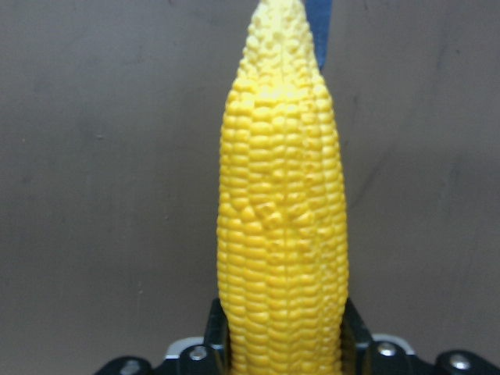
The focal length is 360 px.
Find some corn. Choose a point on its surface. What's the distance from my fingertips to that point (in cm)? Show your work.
Where the fingertips would meet: pixel (280, 318), depth ≈ 16.0 cm
Corn: pixel (282, 233), depth ≈ 11.3 cm
Ahead = object depth - fingertip depth = 11.3 - 16.0 = -4.7 cm
Right of the fingertips ≈ -0.3 cm
Down from the fingertips ≈ -4.4 cm
Total distance = √(ahead² + right² + down²) = √((-4.7)² + (-0.3)² + (-4.4)²) = 6.4 cm
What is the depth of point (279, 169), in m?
0.11
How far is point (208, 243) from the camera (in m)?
0.17
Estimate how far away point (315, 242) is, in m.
0.12
